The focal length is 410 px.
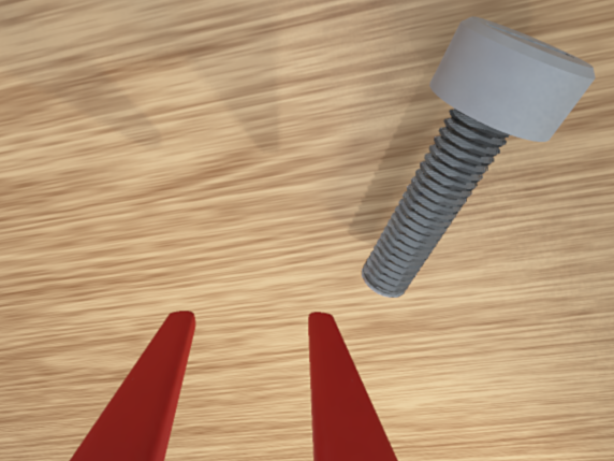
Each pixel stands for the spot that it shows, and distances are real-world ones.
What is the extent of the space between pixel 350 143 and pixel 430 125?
0.095ft

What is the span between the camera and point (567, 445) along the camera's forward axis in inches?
11.47

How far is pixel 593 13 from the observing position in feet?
0.414

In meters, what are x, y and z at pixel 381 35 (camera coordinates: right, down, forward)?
(0.023, -0.061, 0.130)

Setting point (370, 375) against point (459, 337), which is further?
point (370, 375)

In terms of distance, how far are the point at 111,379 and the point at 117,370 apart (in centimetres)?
1.2

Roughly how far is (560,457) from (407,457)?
0.111m

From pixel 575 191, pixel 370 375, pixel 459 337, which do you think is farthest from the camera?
pixel 370 375

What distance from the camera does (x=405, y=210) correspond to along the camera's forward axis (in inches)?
5.64

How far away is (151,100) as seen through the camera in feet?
0.466

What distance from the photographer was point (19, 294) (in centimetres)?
20.2

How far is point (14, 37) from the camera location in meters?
0.129

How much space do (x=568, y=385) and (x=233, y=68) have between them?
0.256 meters

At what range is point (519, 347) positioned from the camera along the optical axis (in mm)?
225

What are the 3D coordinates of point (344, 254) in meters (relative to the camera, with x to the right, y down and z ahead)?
(0.017, 0.011, 0.185)

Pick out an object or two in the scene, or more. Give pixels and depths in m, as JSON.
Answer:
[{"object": "bolt", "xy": [494, 97], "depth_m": 0.106}]

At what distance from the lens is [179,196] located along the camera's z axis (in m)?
0.166

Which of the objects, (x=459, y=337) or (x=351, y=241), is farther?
(x=459, y=337)
